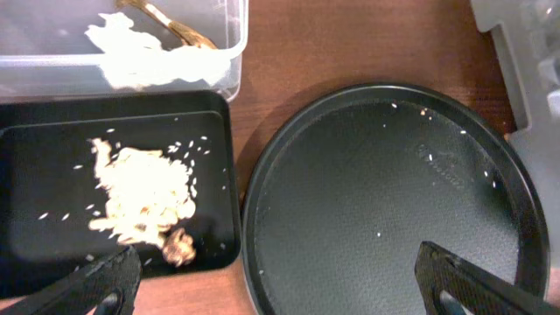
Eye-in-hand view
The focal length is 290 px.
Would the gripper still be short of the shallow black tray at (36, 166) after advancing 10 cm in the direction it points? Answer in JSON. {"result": true}
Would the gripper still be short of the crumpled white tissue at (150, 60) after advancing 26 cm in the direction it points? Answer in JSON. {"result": false}
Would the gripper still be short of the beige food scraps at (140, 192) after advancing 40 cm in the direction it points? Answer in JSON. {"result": false}
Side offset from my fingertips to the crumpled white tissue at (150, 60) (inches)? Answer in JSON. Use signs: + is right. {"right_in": -4.5}
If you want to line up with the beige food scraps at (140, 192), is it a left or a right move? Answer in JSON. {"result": "left"}
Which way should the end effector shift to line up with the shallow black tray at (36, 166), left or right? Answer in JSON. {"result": "left"}
